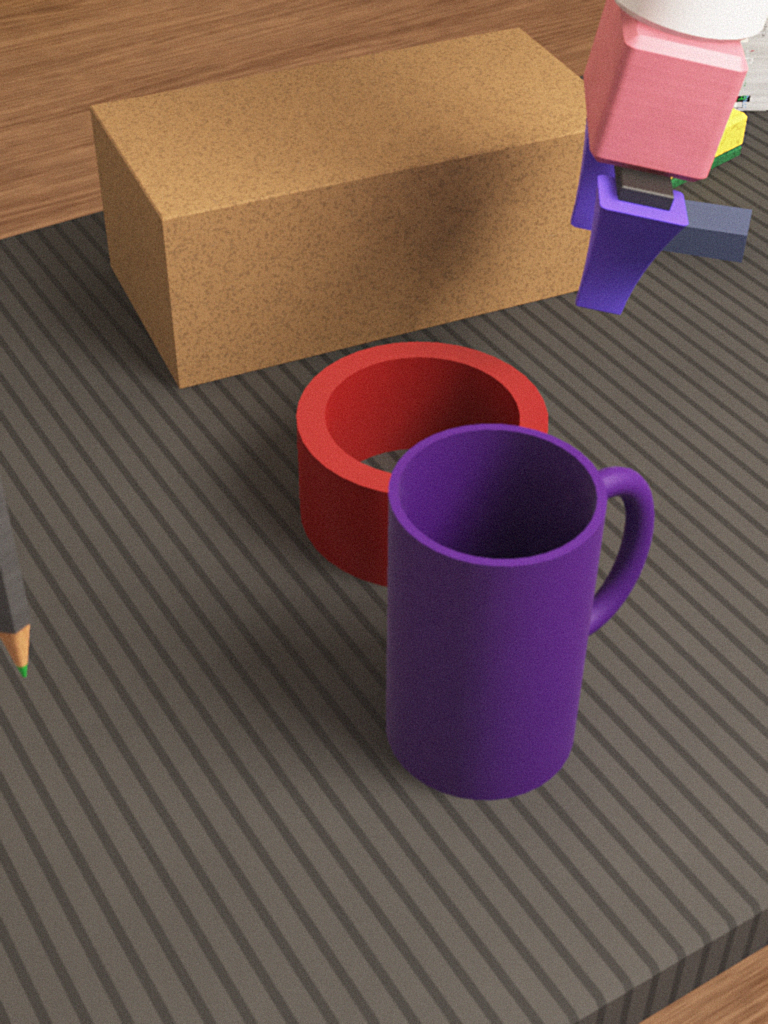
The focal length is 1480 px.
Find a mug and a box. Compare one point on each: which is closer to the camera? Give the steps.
Mug: pixel (498, 618), depth ~ 44.0 cm
Box: pixel (343, 200), depth ~ 64.0 cm
Comparison: 44.0 < 64.0
Answer: mug
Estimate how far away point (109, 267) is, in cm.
74.4
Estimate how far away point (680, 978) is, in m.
0.46
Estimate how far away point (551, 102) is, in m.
0.69
